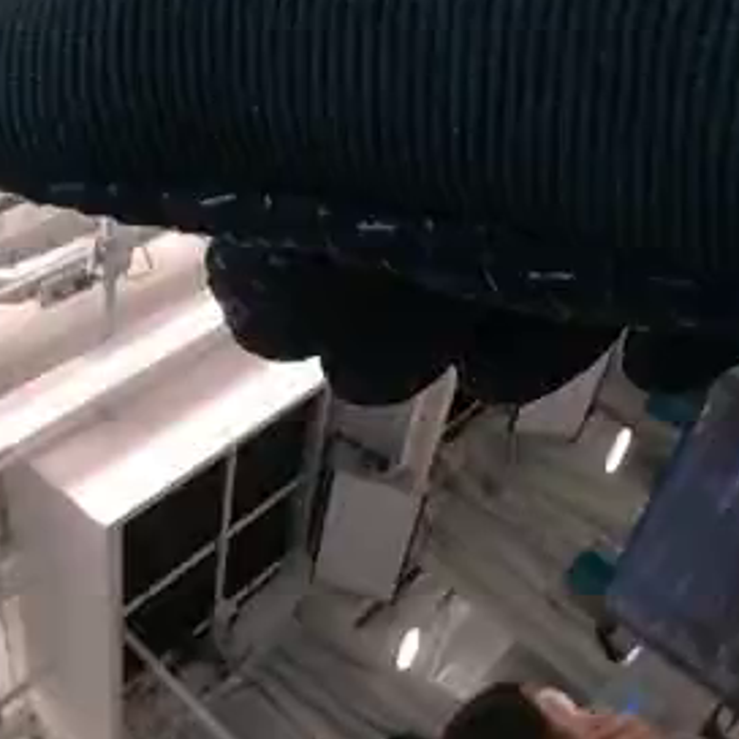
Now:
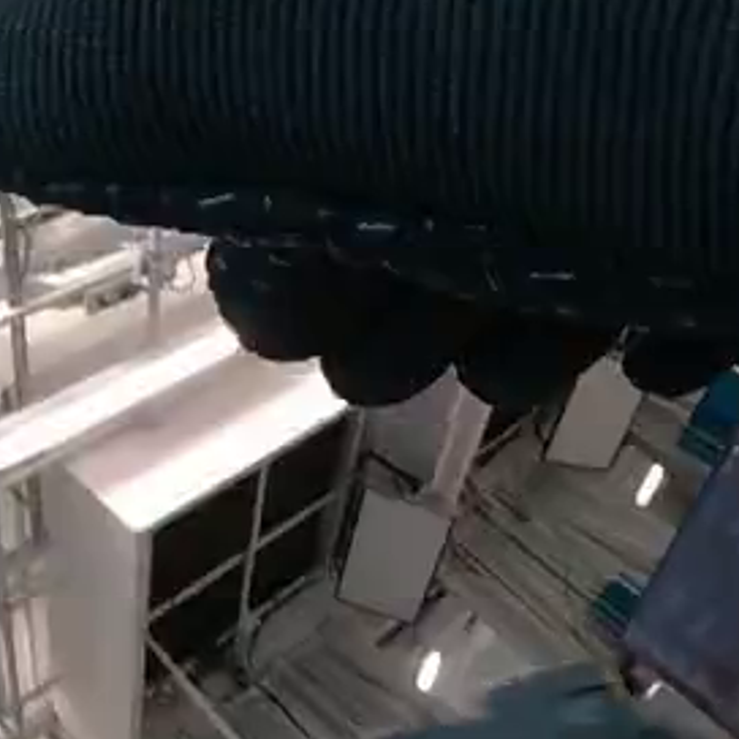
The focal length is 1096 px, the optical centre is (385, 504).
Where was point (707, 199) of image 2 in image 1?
on the gripper
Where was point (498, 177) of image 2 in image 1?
on the gripper
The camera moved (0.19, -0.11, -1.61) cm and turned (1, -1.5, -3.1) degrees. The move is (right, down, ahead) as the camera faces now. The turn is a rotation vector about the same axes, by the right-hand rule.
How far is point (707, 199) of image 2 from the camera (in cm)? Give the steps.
In image 1: it moves with the camera, so can't triangulate
Depth by eye ≈ 6.9 cm
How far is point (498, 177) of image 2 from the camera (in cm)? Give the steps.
In image 1: it moves with the camera, so can't triangulate
Depth by eye ≈ 7.3 cm
